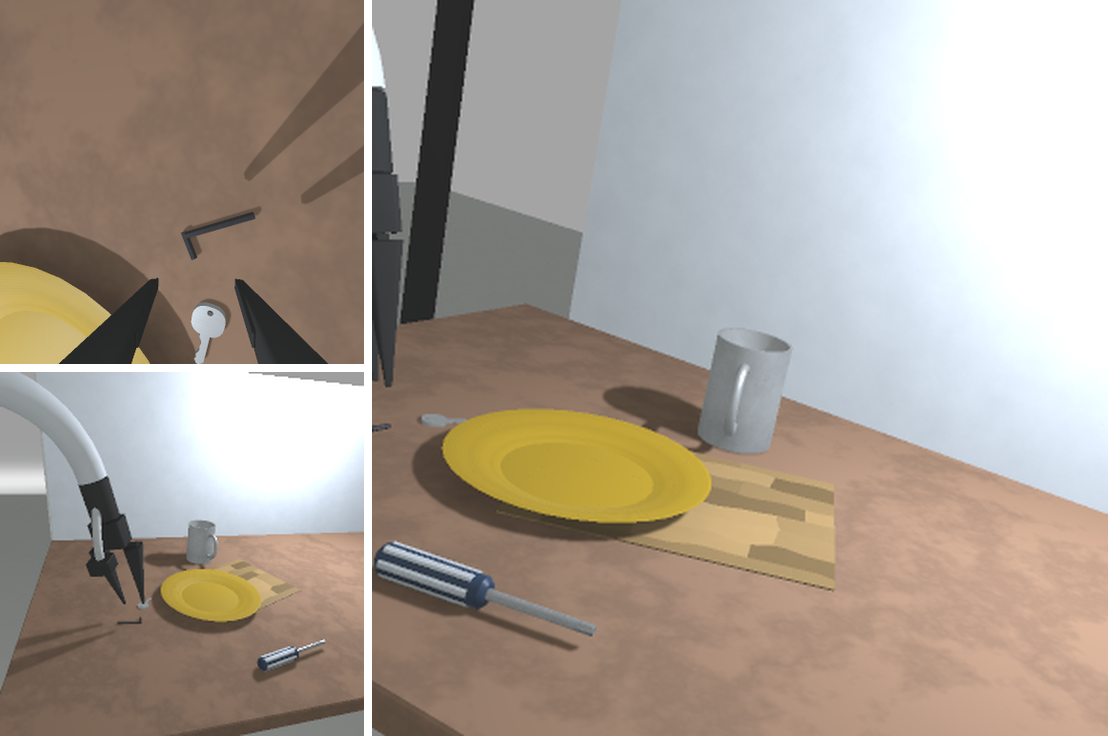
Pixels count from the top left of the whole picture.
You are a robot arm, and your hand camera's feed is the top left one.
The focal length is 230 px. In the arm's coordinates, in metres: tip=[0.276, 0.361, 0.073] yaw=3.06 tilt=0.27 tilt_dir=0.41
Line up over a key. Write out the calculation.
Key: pixel (207, 326)
Where the gripper would land: (211, 247)
Error right in the image: about -0.001 m
Error up in the image: about -0.053 m
Image right, in the arm's axes = (cos(yaw), sin(yaw)) = (cos(3.06), sin(3.06)) = (-0.997, 0.082)
Image up, in the arm's axes = (-sin(yaw), cos(yaw)) = (-0.082, -0.997)
Move = error right * image right + error up * image up = -0.001 * (-0.997, 0.082) + (-0.053) * (-0.082, -0.997) = (0.005, 0.053) m
Target = tip + move = (0.276, 0.361) + (0.005, 0.053) = (0.281, 0.414) m
Length of the move = sqrt(0.005^2 + 0.053^2) = 0.053 m
Lined up already (within 0.02 m)? 0.053 >= 0.02, so no
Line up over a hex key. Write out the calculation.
Hex key: pixel (212, 227)
Where the gripper would land: (211, 247)
Error right in the image: about 0.001 m
Error up in the image: about 0.014 m
Image right, in the arm's axes = (cos(yaw), sin(yaw)) = (cos(3.06), sin(3.06)) = (-0.997, 0.082)
Image up, in the arm's axes = (-sin(yaw), cos(yaw)) = (-0.082, -0.997)
Move = error right * image right + error up * image up = 0.001 * (-0.997, 0.082) + 0.014 * (-0.082, -0.997) = (-0.002, -0.014) m
Target = tip + move = (0.276, 0.361) + (-0.002, -0.014) = (0.274, 0.347) m
Length of the move = sqrt((-0.002)^2 + (-0.014)^2) = 0.014 m
Lined up already (within 0.02 m)? 0.014 < 0.02, so yes
